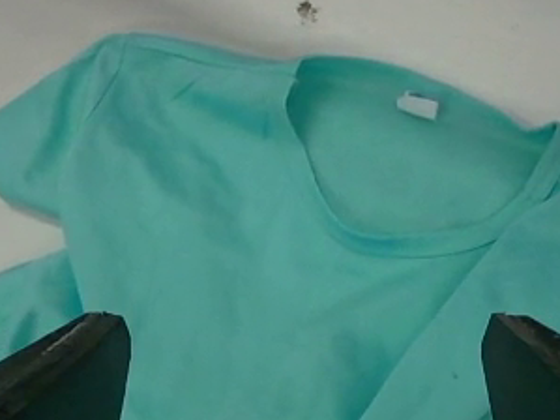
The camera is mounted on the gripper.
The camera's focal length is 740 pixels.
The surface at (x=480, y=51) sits 47cm from the camera.
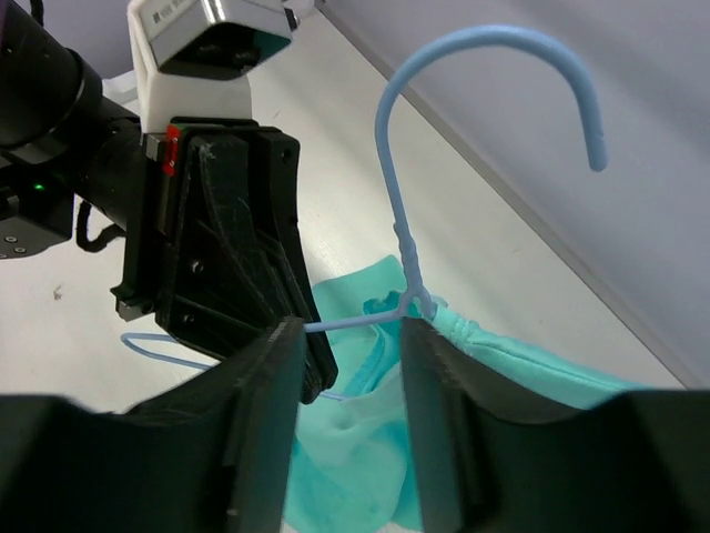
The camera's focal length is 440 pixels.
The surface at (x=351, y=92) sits 69cm from the camera.
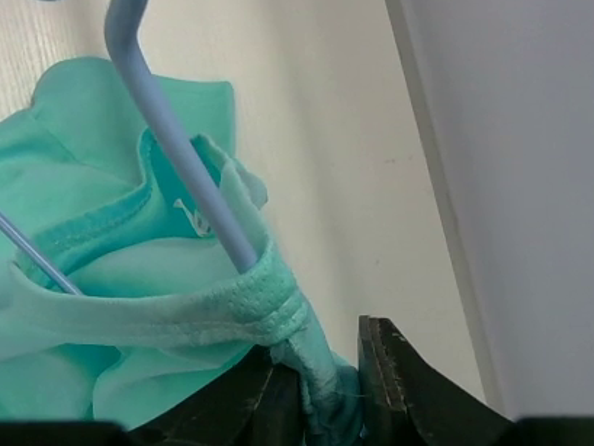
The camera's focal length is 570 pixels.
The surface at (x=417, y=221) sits 56cm from the camera.
